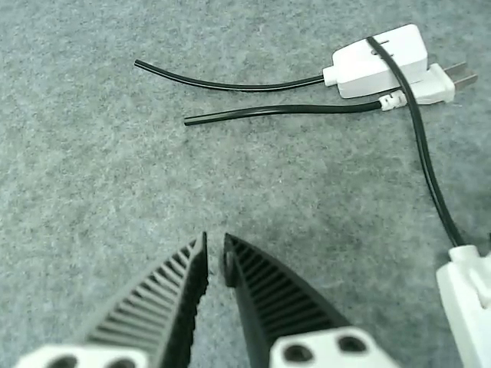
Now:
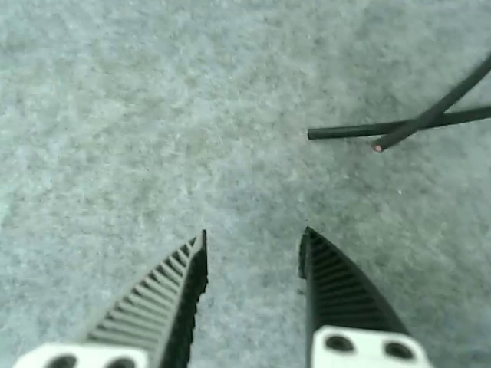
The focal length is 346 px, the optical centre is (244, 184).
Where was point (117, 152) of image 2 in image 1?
[57, 188]
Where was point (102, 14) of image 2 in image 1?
[46, 91]
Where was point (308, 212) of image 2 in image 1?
[213, 209]
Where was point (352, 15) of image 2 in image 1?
[234, 68]
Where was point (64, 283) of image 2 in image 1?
[10, 303]
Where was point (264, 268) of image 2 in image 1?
hidden
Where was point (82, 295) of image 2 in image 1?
[26, 311]
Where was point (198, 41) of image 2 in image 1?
[121, 99]
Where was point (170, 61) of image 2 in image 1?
[100, 116]
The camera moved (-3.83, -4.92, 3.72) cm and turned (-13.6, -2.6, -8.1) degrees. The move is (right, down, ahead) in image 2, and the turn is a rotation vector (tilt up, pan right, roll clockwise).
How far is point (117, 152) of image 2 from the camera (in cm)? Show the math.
Match in image 1: (57, 188)
Lens distortion: small
Without the rotation = (57, 188) rotated by (13.6, 2.6, 8.1) degrees = (78, 80)
Shift in y = 80 - 152 = -72 px
Pixels from centre = 80 - 184 = -104 px
Depth = (focal length · move down - pixels from centre · move ahead) / shift = (346 · (-4.92) - (-104) · 3.72) / (-72) = (-1702.32 - (-386.88)) / (-72) = -1315.44 / (-72) = 18.3 cm
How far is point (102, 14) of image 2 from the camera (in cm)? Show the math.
Match in image 1: (46, 91)
Lens distortion: small
Without the rotation = (46, 91) rotated by (13.6, 2.6, 8.1) degrees = (68, -31)
Shift in y = -31 - 14 = -45 px
Pixels from centre = -31 - 184 = -215 px
Depth = (focal length · move down - pixels from centre · move ahead) / shift = (346 · (-4.92) - (-215) · 3.72) / (-45) = (-1702.32 - (-799.8)) / (-45) = -902.52 / (-45) = 20.1 cm
